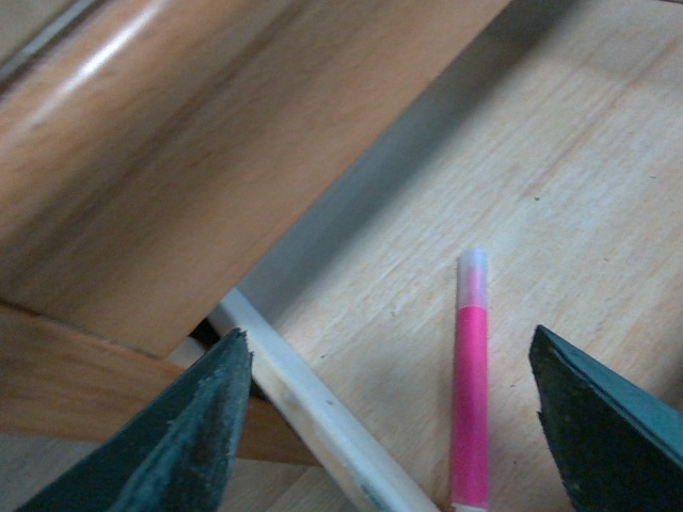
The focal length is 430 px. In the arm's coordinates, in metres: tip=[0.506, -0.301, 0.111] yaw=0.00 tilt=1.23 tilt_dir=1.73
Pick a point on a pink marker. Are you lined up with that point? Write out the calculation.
Pink marker: pixel (470, 410)
Where the gripper would land, going straight down: (470, 462)
Offset right in the picture ≈ 0.004 m
Offset up in the picture ≈ 0.022 m
Picture right, in the arm's axes = (cos(yaw), sin(yaw)) = (cos(0.00), sin(0.00)) = (1.000, 0.000)
Picture up, in the arm's axes = (-sin(yaw), cos(yaw)) = (0.000, 1.000)
Move = offset right × picture right + offset up × picture up = 0.004 × (1.000, 0.000) + 0.022 × (0.000, 1.000) = (0.004, 0.022) m
Target = tip + move = (0.506, -0.301) + (0.004, 0.022) = (0.510, -0.279) m
Distance to move = √(0.004² + 0.022²) = 0.022 m
Lined up (within 0.02 m)? 0.022 ≥ 0.02, so no
